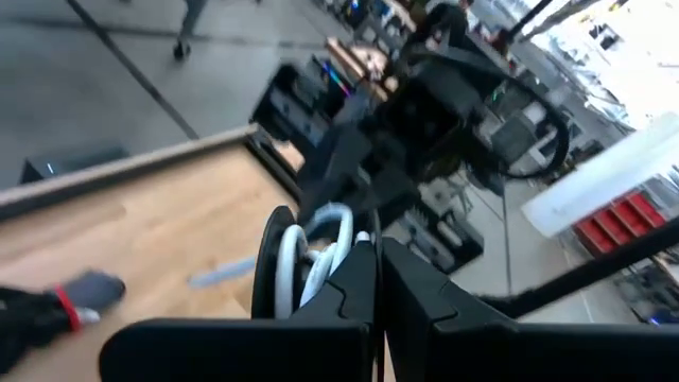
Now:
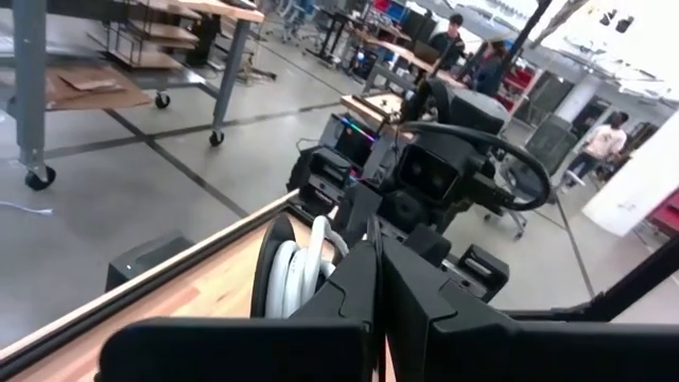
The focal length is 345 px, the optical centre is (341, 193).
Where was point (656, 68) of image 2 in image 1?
[621, 93]
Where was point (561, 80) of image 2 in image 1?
[538, 81]
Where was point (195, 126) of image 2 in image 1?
[159, 31]
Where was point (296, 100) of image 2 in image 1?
[278, 31]
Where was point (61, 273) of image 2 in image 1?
out of view
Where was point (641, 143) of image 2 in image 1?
[587, 159]
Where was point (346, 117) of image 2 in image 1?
[326, 63]
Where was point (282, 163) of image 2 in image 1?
[249, 94]
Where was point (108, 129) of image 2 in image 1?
[53, 7]
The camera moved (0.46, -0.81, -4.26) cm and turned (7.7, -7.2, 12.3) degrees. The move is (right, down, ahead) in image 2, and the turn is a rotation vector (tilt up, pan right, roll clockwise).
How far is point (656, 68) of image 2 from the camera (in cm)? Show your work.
Match in image 1: (621, 93)
Lens distortion: small
With the camera's turn undone = (621, 93) rotated by (-7.7, 7.2, -12.3) degrees = (660, 68)
Shift in x = 660 - 656 = 4 px, too small to triangulate
Depth by eye ≈ 399.1 cm
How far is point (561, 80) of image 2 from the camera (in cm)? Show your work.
Match in image 1: (538, 81)
Lens distortion: small
With the camera's turn undone = (538, 81) rotated by (-7.7, 7.2, -12.3) degrees = (564, 79)
Shift in x = 564 - 561 = 3 px, too small to triangulate
Depth by eye ≈ 450.3 cm
